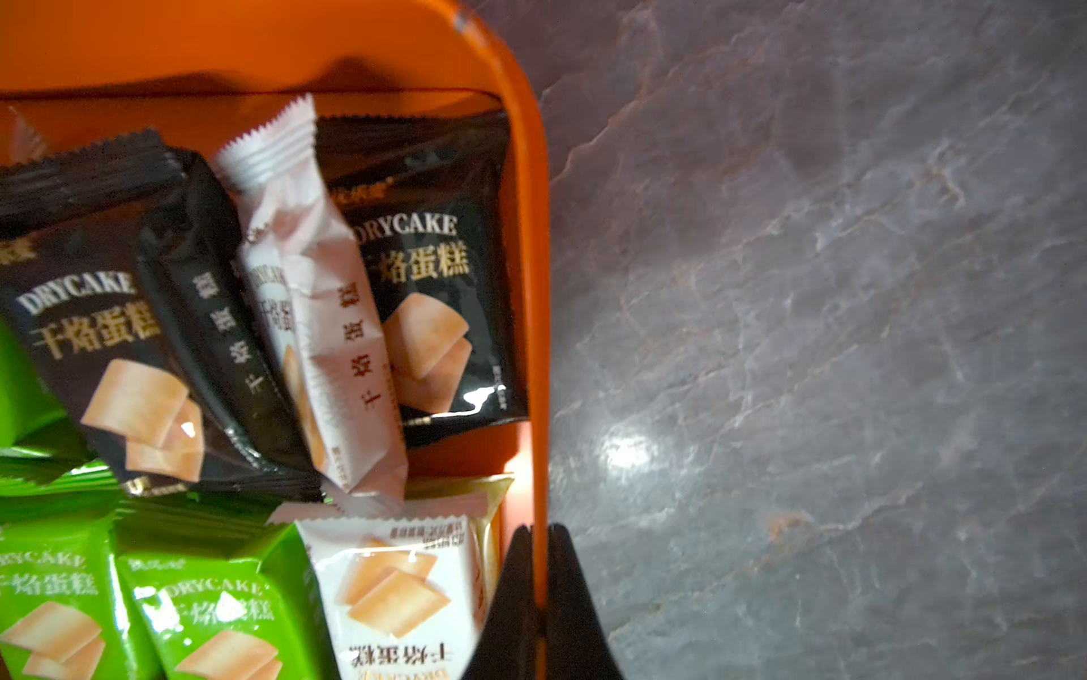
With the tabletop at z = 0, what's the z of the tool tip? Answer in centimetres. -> 7.2 cm
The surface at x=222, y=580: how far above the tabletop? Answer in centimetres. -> 7.8 cm
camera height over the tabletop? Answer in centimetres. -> 15.0 cm
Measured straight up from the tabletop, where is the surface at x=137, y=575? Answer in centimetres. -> 7.8 cm
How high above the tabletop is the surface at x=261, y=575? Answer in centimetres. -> 7.7 cm
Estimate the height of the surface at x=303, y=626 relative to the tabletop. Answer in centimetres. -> 7.6 cm
